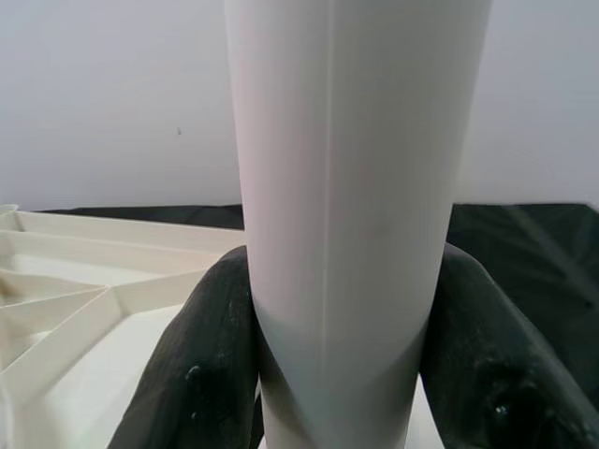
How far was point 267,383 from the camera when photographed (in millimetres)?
73

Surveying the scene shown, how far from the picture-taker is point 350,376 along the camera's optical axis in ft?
0.21

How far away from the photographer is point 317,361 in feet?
0.21

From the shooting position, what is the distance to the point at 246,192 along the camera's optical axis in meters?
0.06

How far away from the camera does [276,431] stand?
0.08m

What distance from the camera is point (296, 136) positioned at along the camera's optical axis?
5.3cm

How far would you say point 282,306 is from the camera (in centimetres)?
6.2

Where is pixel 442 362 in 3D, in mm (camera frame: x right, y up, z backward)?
(25, -25, -66)

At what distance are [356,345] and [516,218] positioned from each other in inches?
20.24

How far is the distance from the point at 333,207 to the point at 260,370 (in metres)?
0.04

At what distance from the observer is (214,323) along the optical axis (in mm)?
60

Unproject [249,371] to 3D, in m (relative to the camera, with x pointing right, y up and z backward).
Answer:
(-0.009, -0.026, -0.065)

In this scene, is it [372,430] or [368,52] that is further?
[372,430]

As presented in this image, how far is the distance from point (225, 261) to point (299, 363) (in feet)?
0.08

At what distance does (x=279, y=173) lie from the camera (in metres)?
0.06

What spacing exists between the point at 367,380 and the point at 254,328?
0.071 feet

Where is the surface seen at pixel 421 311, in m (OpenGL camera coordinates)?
(0.021, -0.015, -0.064)

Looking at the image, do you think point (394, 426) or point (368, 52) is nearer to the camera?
point (368, 52)
